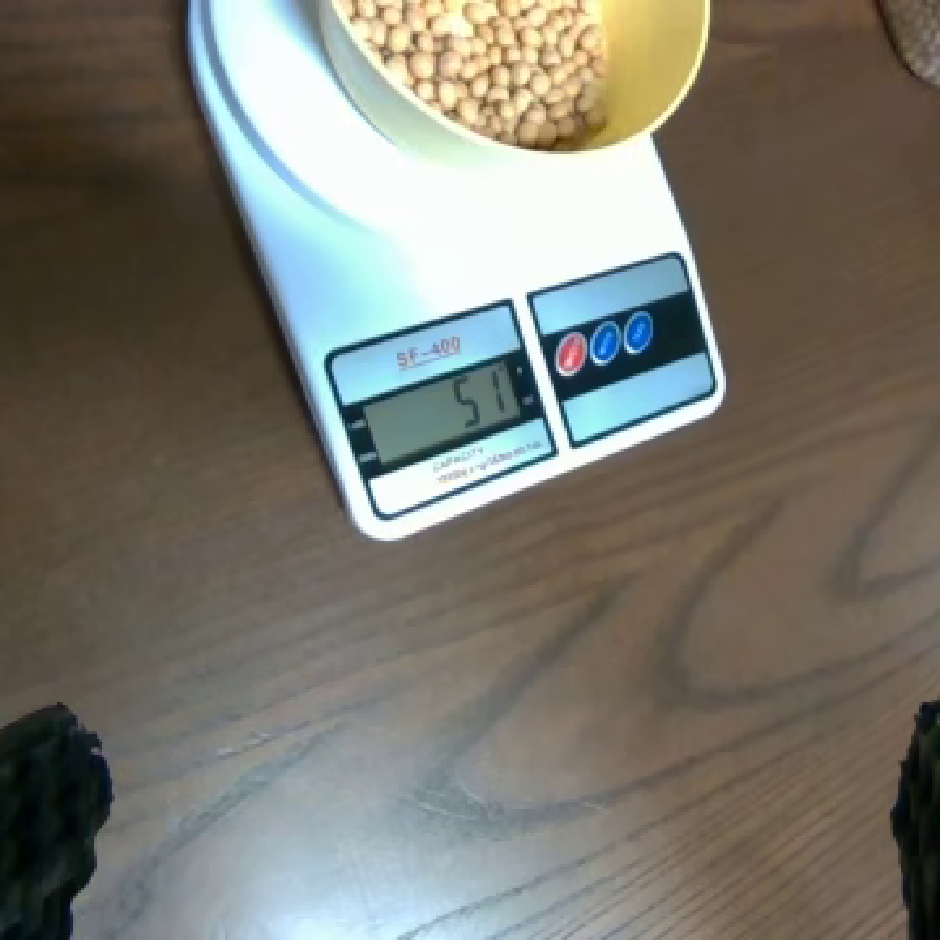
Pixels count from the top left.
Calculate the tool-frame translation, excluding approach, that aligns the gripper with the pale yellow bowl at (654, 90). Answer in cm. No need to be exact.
Go 4 centimeters to the right and 6 centimeters up.
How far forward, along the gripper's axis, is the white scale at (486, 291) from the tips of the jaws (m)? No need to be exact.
That'd be 0.21 meters.
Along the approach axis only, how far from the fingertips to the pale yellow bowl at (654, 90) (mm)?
Approx. 213 millimeters.
